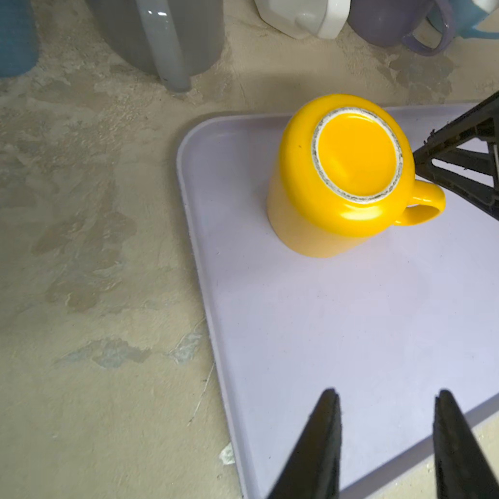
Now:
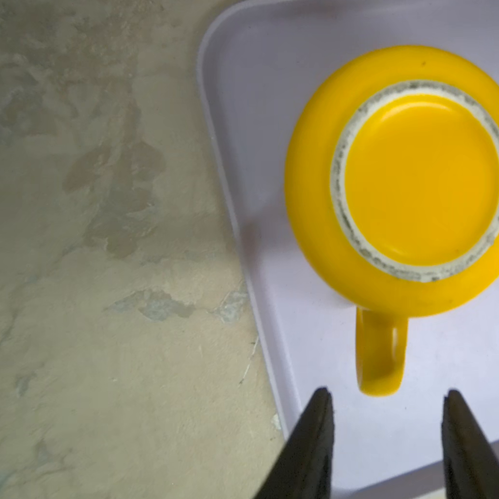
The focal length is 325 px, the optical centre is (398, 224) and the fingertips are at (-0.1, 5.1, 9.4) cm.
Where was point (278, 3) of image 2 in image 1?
[241, 119]
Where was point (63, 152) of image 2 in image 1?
[39, 220]
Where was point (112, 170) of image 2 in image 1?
[85, 235]
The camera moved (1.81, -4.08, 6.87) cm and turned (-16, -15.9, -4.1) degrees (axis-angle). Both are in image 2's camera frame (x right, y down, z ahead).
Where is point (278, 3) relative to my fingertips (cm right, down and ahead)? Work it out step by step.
Match in image 1: (241, 119)
Lens distortion: small
With the camera's turn undone = (241, 119) rotated by (16, 15.9, 4.1) degrees = (339, 12)
Shift in x = 339 − 278 = 61 px
Pixels from centre = 339 − 398 = -59 px
Depth = (focal length × move right − pixels from centre × move ahead) / shift = (325 × 1.81 − (-59) × 6.87) / 61 = (588.25 − (-405.33)) / 61 = 993.58 / 61 = 16.3 cm
Right of the camera ≈ -6.0 cm
Down from the camera ≈ -10.4 cm
Offset = (right, down, depth) − fingertips = (-6.0, -10.4, 16.3) − (-0.1, 5.1, 9.4) = (-5.9, -15.5, 6.9) cm
Between the fingers? no
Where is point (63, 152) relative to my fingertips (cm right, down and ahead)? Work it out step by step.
Match in image 1: (39, 220)
Lens distortion: small
With the camera's turn undone = (39, 220) rotated by (16, 15.9, 4.1) degrees = (188, 118)
Shift in x = 188 − 63 = 125 px
Pixels from centre = 188 − 398 = -210 px
Depth = (focal length × move right − pixels from centre × move ahead) / shift = (325 × 1.81 − (-210) × 6.87) / 125 = (588.25 − (-1442.7)) / 125 = 2030.95 / 125 = 16.2 cm
Right of the camera ≈ -16.7 cm
Down from the camera ≈ -3.4 cm
Offset = (right, down, depth) − fingertips = (-16.7, -3.4, 16.2) − (-0.1, 5.1, 9.4) = (-16.6, -8.5, 6.8) cm
Between the fingers? no
